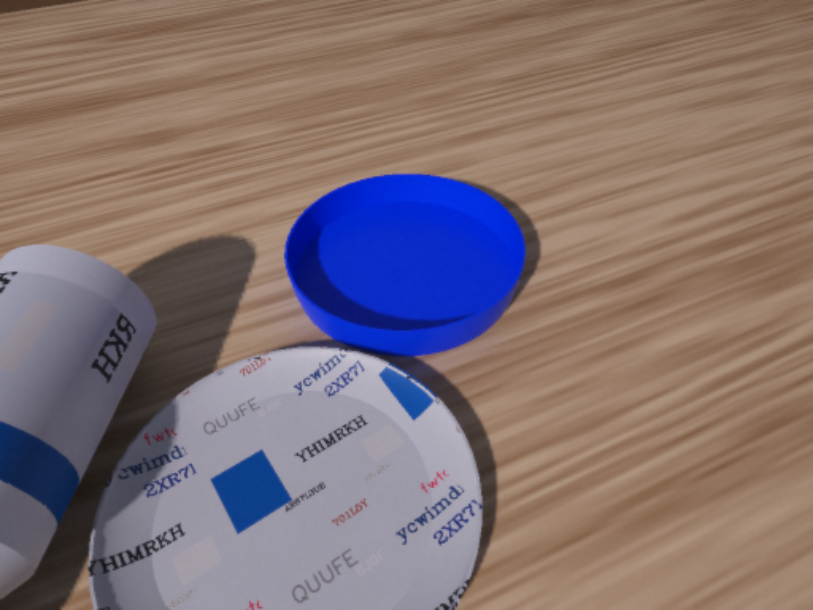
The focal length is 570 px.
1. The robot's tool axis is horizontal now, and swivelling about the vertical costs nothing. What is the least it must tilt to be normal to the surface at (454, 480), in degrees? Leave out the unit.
65
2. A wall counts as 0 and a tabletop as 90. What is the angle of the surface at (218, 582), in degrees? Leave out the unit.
90
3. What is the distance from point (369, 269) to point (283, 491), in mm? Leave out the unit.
121
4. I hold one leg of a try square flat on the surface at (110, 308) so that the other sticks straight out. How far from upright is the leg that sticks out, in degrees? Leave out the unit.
61
